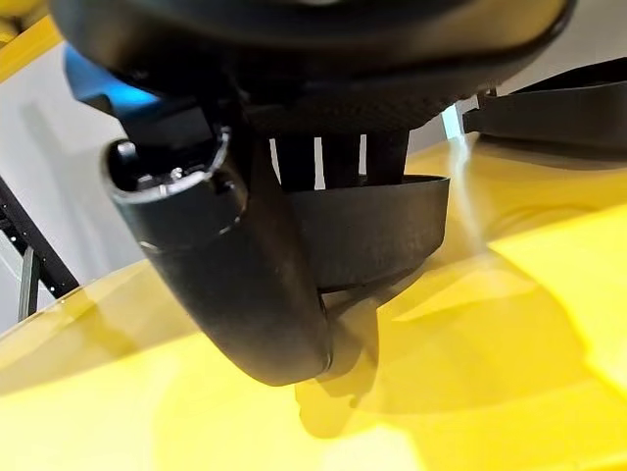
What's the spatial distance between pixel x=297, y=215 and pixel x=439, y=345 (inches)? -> Around 2.5 in, point to point.
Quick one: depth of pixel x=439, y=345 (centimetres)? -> Roughly 9.7 cm from the viewpoint.
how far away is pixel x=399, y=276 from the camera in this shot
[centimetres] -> The camera is 13.2 cm from pixel x=399, y=276.
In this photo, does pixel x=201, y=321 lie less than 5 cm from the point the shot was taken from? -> No
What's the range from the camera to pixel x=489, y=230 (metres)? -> That's 0.149 m.
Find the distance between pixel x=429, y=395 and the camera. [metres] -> Its depth is about 0.085 m.
